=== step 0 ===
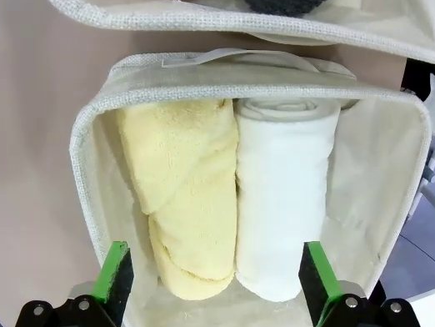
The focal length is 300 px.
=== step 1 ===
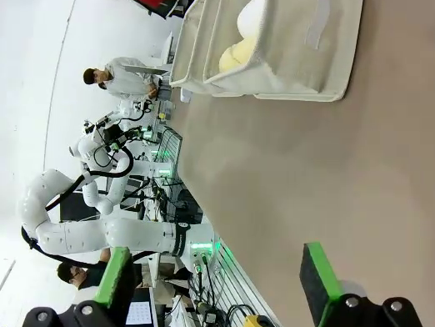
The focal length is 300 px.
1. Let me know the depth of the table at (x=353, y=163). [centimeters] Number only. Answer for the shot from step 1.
32.2
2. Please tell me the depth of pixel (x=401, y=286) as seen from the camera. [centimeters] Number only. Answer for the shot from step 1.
22.5
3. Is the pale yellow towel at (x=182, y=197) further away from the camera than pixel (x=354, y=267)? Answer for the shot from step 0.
no
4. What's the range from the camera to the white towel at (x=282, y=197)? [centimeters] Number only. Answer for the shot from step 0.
21.7
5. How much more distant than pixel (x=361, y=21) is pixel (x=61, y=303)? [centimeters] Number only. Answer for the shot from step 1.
242.5
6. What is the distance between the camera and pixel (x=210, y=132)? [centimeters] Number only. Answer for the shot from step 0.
17.5
